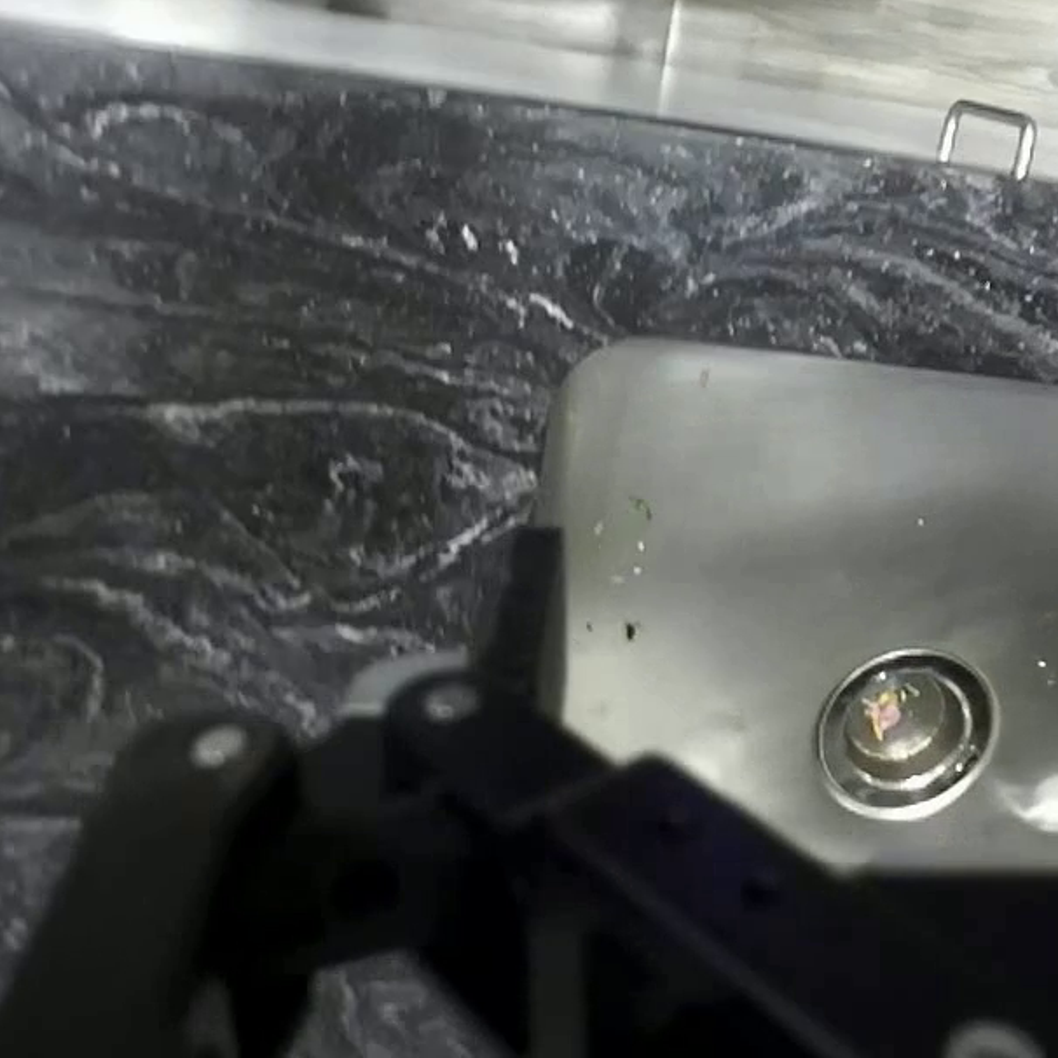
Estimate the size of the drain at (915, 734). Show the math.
Actual span ≈ 11.6 cm
Opposite edges: (817, 734), (994, 734)
Apparent span = 994 − 817 = 177 px
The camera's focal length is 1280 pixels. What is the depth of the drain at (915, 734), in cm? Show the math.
Depth = focal length × actual span / apparent span = 1280 × 11.6 / 177 = 83.9 cm
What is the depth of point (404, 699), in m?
0.115
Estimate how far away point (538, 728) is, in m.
0.111
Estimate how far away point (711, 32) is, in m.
1.288
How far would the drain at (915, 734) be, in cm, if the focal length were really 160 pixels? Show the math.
Depth = focal length × actual span / apparent span = 160 × 11.6 / 177 = 10.5 cm
